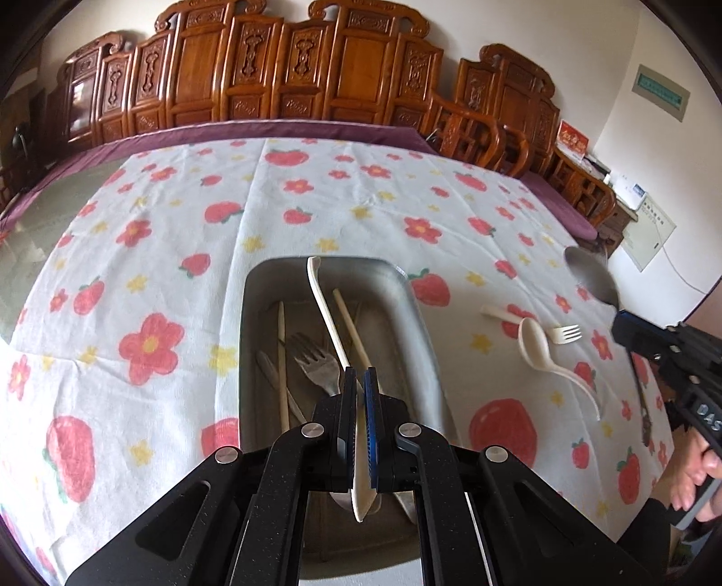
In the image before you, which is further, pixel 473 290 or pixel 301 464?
pixel 473 290

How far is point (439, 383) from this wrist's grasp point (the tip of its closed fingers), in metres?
0.06

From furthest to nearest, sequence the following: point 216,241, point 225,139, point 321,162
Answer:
point 225,139, point 321,162, point 216,241

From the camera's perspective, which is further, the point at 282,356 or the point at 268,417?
the point at 282,356

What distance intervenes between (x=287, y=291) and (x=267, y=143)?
409 millimetres

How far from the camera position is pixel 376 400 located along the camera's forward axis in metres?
0.10

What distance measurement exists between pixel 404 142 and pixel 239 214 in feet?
2.72

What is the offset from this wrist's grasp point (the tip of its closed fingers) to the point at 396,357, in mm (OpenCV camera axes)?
(31, 8, 99)

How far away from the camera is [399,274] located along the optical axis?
21.6 centimetres

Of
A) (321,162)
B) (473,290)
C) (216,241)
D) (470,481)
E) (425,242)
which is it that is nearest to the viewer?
(470,481)

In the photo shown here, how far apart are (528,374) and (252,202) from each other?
38.6cm

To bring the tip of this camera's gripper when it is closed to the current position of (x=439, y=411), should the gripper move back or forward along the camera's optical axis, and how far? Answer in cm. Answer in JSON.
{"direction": "forward", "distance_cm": 3.0}

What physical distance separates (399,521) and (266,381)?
14.1 centimetres

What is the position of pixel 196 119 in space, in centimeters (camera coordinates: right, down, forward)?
(-69.4, -79.5, 82.0)

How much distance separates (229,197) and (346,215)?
16.4cm

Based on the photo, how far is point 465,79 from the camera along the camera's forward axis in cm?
89.8

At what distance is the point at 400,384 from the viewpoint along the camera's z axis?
0.21 m

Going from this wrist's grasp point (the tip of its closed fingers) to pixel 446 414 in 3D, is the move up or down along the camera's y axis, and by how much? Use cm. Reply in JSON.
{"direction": "down", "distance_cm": 3.1}

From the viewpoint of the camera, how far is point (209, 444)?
155 millimetres

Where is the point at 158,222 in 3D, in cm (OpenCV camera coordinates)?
(-26.1, -11.0, 27.6)

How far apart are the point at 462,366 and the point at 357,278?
0.404 ft

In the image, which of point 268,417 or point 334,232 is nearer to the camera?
point 268,417

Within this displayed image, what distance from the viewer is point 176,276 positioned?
0.23m

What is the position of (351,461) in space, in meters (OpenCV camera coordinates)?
(-0.003, 0.044, 0.070)

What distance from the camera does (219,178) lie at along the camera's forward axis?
0.35 metres

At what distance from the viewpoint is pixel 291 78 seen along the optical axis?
0.81 m

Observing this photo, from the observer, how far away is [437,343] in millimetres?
246
